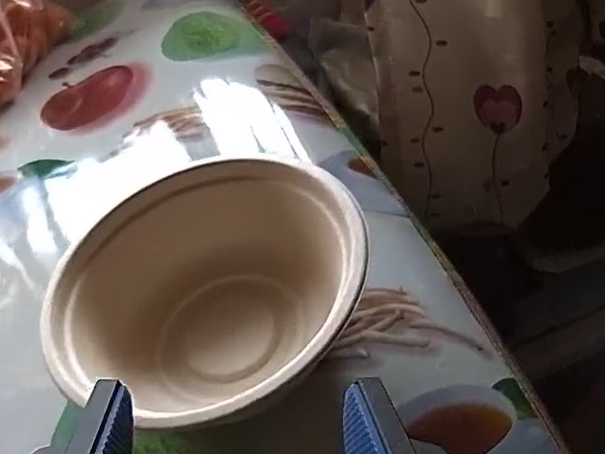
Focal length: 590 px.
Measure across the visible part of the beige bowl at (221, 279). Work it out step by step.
Physical span ≈ 12.5 cm
Edge pixels: (67, 395), (348, 192)
Span in pixels = √((348 - 67)² + (395 - 192)²) = 347 px
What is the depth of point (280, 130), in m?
0.348
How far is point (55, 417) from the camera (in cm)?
24.7
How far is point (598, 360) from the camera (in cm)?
57.7
